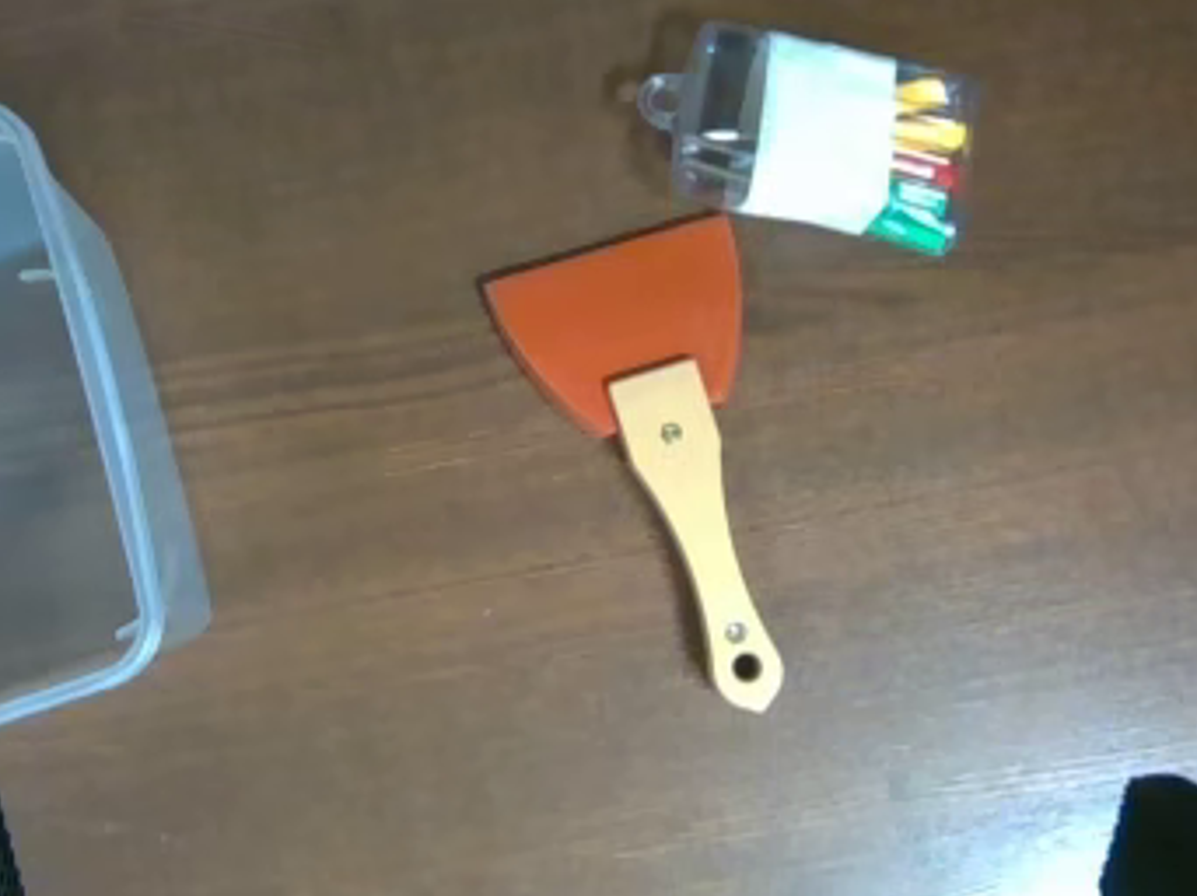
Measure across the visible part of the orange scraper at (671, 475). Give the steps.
Physical size ≈ 18.0 cm
Edges: (603, 245), (739, 704)
Apparent size = √((739 - 603)² + (704 - 245)²) = 479 px
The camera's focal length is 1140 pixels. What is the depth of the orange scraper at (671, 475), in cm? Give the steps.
Distance from the camera = focal length · physical size / apparent size = 1140 · 18.0 / 479 = 42.8 cm
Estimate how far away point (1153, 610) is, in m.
0.428
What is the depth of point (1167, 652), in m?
0.426
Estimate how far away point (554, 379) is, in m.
0.431
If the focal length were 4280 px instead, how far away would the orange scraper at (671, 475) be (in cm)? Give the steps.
Distance from the camera = focal length · physical size / apparent size = 4280 · 18.0 / 479 = 160.8 cm
